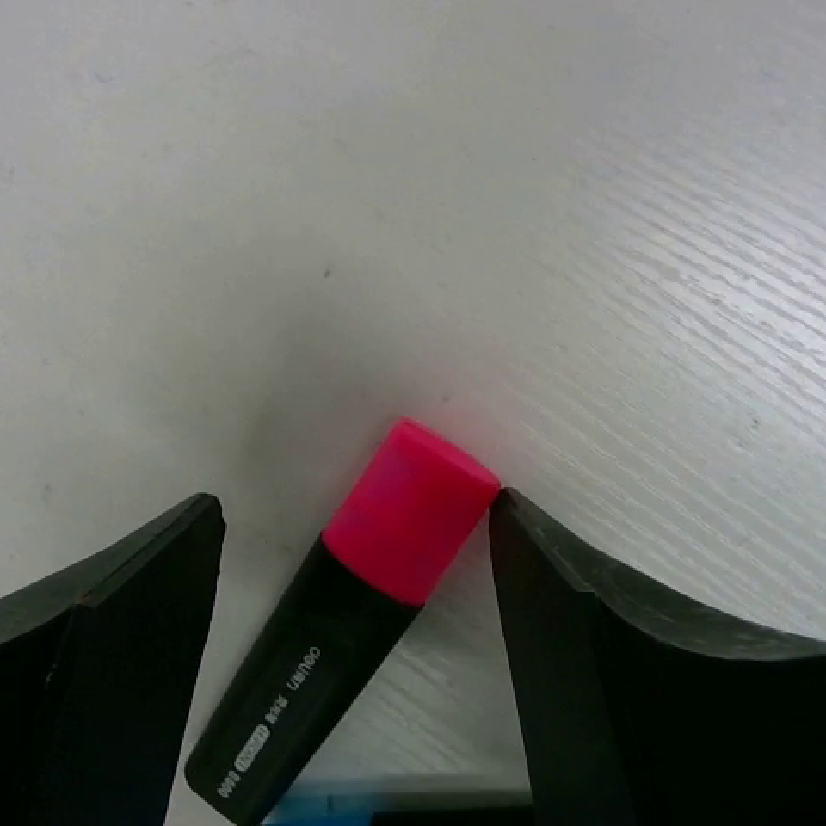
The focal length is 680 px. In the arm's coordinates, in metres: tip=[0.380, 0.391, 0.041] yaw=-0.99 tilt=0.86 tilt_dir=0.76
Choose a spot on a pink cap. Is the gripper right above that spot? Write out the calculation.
Pink cap: at (412, 513)
Where the gripper would land: (354, 505)
Offset right in the picture ≈ 0.014 m
Offset up in the picture ≈ -0.001 m
Picture right, in the arm's axes = (cos(yaw), sin(yaw)) = (cos(-0.99), sin(-0.99)) = (0.549, -0.836)
Picture up, in the arm's axes = (-sin(yaw), cos(yaw)) = (0.836, 0.549)
Move = offset right × picture right + offset up × picture up = 0.014 × (0.549, -0.836) + (-0.001) × (0.836, 0.549) = (0.007, -0.012) m
Target = tip + move = (0.380, 0.391) + (0.007, -0.012) = (0.387, 0.379) m
Distance to move = √(0.007² + (-0.012)²) = 0.014 m
Lined up (within 0.02 m)? 0.014 < 0.02, so yes
